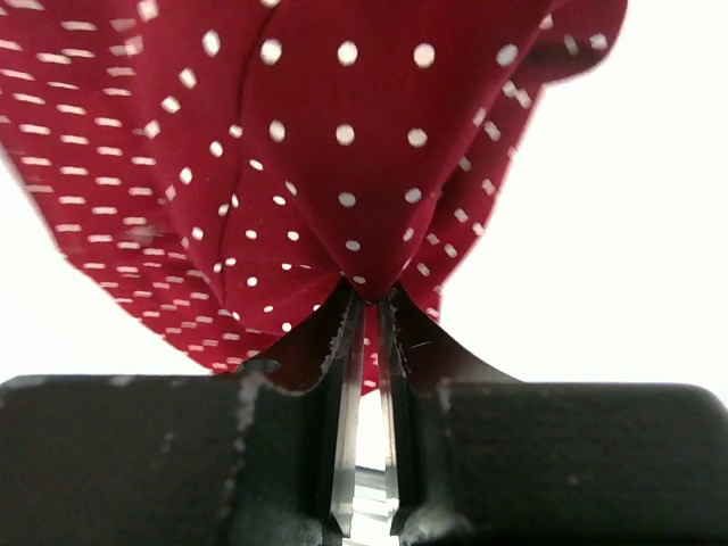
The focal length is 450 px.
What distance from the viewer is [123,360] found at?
281mm

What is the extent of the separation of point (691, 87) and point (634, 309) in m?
0.10

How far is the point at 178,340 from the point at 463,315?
0.508 feet

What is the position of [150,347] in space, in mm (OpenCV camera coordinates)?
(-140, 48, 273)

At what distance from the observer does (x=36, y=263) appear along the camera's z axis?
0.27m

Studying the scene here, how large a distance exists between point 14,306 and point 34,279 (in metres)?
0.03

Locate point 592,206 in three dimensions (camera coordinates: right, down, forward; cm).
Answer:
(10.1, -3.0, 20.5)

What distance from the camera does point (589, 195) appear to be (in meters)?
0.20

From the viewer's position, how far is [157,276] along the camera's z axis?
225 mm

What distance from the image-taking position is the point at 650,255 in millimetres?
205

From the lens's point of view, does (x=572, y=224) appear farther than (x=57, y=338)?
No

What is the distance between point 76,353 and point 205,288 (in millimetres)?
135

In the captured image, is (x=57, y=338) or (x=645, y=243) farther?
(x=57, y=338)

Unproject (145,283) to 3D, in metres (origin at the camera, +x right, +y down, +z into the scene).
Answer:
(-0.119, 0.006, 0.227)

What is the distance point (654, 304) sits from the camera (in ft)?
0.69

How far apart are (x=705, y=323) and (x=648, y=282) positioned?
3.3 cm

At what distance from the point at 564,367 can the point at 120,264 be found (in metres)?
0.23

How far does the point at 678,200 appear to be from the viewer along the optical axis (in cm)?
19.7

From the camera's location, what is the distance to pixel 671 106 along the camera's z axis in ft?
0.59

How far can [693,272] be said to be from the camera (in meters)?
0.20

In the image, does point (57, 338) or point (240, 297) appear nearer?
point (240, 297)
